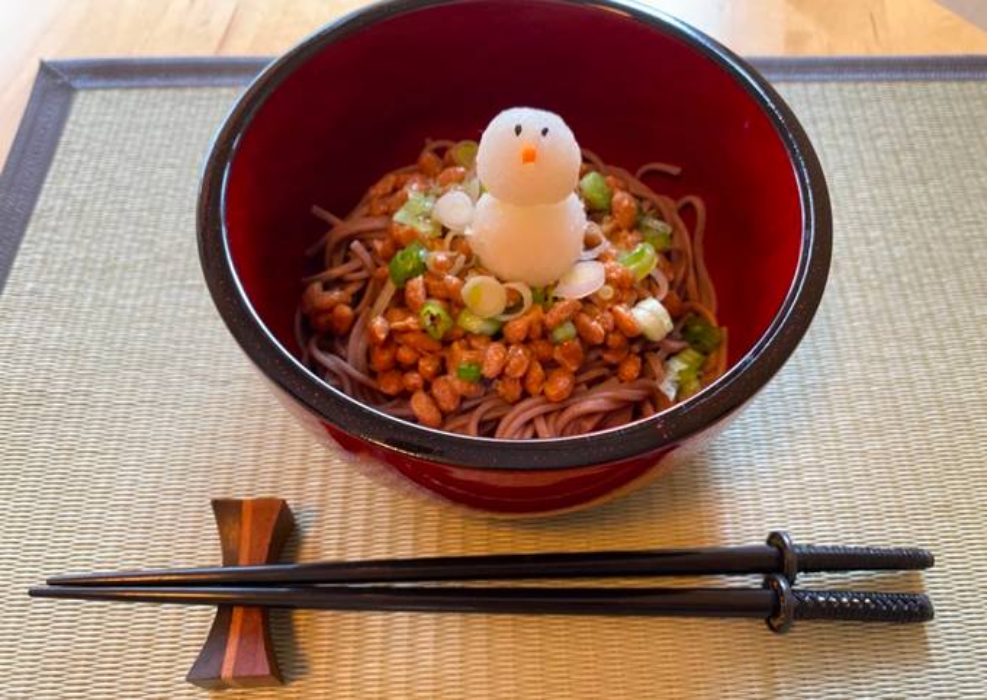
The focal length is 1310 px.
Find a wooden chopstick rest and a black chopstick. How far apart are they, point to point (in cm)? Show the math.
Wooden chopstick rest: pixel (241, 623), depth ≈ 34.8 cm
Black chopstick: pixel (537, 597), depth ≈ 34.5 cm
Difference across the image ≈ 7.9 cm
Depth difference = 34.8 − 34.5 = 0.3 cm
Distance = √(difference across the image² + depth difference²) = √(7.9² + 0.3²) = 7.9 cm
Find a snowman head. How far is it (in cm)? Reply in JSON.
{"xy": [529, 157], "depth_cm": 33.5}
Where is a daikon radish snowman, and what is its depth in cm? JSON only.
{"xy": [527, 198], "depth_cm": 34.8}
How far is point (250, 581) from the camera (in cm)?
34.6
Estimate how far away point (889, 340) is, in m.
0.41
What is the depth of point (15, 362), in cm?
40.8
